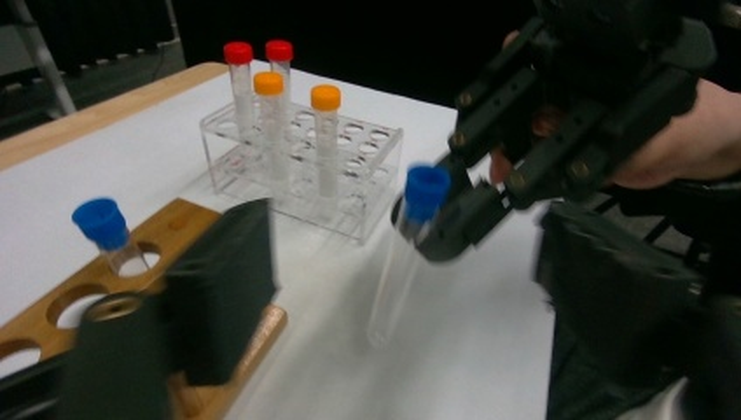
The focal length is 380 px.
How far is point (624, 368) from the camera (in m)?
0.07
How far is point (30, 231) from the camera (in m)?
0.30
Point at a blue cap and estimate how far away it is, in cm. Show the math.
Pixel: (98, 219)
Edge pixels: (89, 202), (113, 249)
Apparent size = √((113 − 89)² + (249 − 202)²) = 53 px
Actual size ≈ 2.1 cm
Depth = focal length × actual size ÷ apparent size = 380 × 2.1 ÷ 53 = 15.1 cm
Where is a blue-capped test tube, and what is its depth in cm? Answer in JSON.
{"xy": [429, 179], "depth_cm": 14.4}
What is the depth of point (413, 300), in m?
0.28
